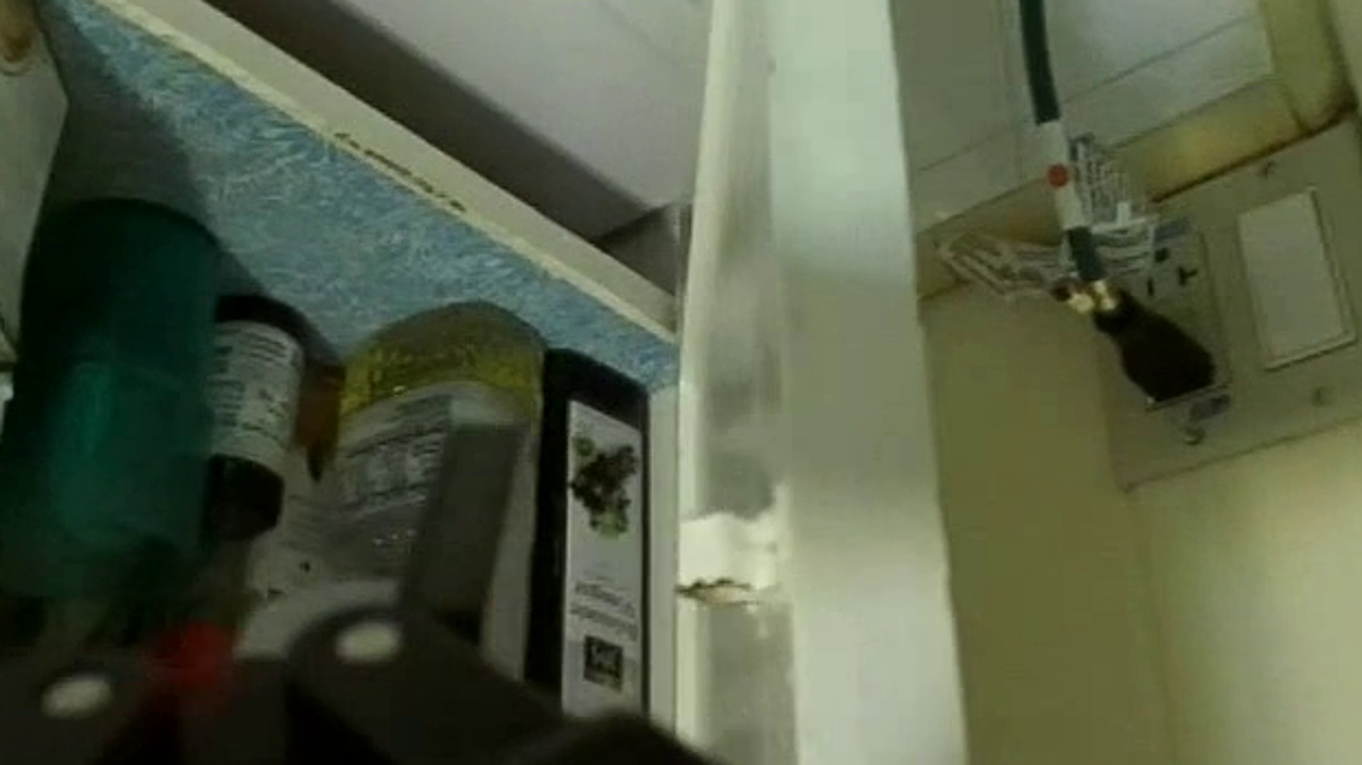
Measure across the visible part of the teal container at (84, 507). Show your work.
Physical size ≈ 16.2 cm
Edges: (63, 601), (167, 209)
Size in pixels = √((167 − 63)² + (601 − 209)²) = 406 px
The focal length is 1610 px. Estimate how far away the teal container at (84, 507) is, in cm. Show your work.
Distance = focal length × physical size ÷ size in pixels = 1610 × 16.2 ÷ 406 = 64.2 cm
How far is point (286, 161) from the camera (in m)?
0.624
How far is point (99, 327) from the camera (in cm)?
63.4
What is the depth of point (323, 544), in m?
0.703
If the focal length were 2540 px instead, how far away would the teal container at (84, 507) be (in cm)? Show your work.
Distance = focal length × physical size ÷ size in pixels = 2540 × 16.2 ÷ 406 = 101.3 cm
